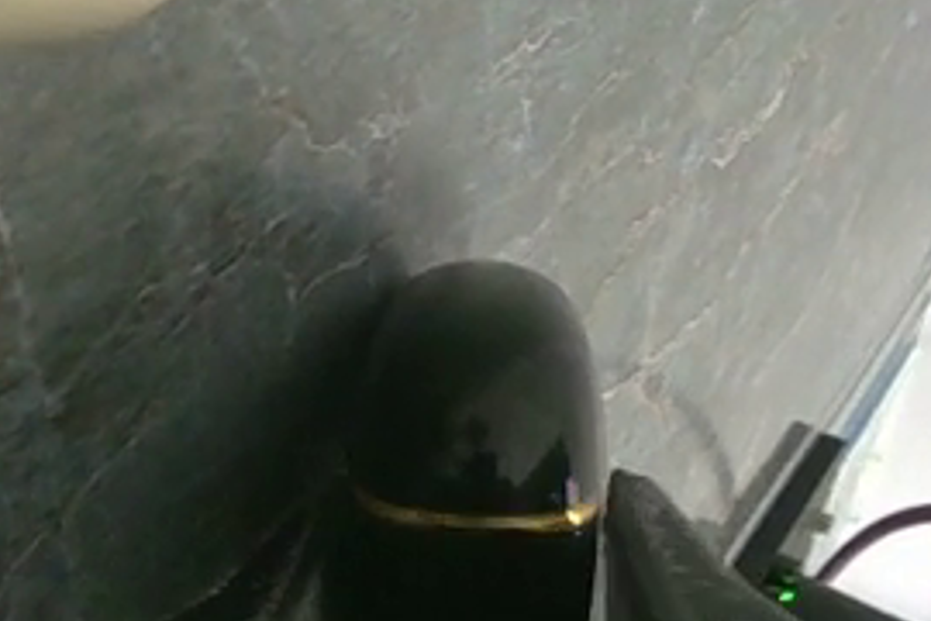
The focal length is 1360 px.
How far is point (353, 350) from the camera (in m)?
0.142
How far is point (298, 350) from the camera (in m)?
0.132
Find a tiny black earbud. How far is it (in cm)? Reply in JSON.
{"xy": [460, 564], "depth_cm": 10.9}
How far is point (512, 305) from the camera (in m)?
0.122
